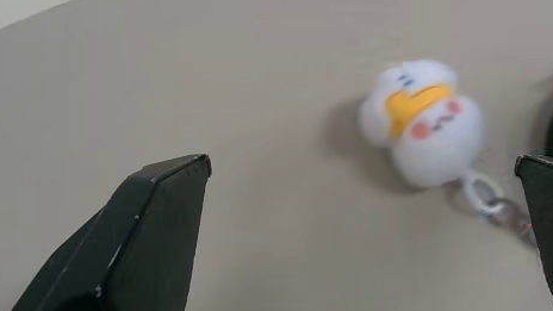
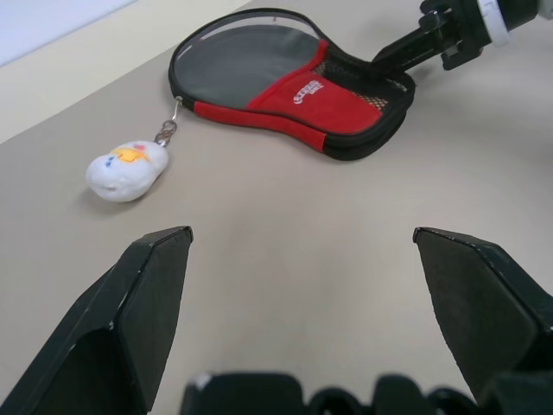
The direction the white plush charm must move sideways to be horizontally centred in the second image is right.
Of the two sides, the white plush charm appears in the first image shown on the right.
